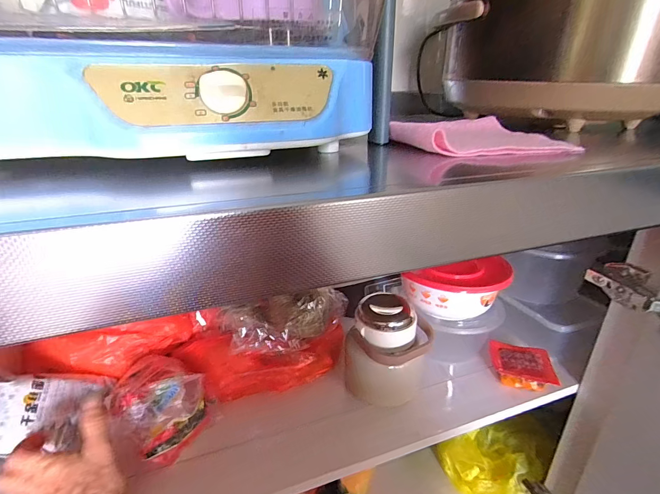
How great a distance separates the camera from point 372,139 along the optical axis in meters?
0.365

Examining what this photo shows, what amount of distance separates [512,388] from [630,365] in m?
0.148

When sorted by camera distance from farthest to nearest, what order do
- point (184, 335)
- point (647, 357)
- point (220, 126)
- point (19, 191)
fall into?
1. point (184, 335)
2. point (647, 357)
3. point (19, 191)
4. point (220, 126)

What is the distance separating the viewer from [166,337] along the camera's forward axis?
540 millimetres

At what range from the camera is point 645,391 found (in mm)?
464

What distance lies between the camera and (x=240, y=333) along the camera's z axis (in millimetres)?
480

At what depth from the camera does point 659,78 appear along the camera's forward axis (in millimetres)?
407

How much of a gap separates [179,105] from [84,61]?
0.060m

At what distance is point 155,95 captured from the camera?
0.226 metres

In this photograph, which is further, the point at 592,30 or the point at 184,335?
the point at 184,335

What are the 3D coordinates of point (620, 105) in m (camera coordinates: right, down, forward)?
(0.401, -0.195, 0.485)

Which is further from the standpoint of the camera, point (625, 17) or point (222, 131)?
point (625, 17)

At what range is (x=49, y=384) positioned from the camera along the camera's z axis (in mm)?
442

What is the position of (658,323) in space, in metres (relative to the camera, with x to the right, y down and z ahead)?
(0.383, 0.089, 0.409)

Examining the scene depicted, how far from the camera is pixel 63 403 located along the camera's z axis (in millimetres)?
440

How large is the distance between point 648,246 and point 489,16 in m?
0.391

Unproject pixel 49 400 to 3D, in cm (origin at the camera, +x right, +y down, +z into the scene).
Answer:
(-34.4, 18.9, 43.2)

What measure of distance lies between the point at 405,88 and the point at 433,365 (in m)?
0.589

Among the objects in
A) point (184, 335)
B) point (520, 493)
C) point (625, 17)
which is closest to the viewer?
point (625, 17)

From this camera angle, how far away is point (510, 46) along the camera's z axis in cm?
50.4

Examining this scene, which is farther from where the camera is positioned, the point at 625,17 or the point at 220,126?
the point at 625,17

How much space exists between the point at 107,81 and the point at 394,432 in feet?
1.938

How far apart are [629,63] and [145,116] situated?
504mm
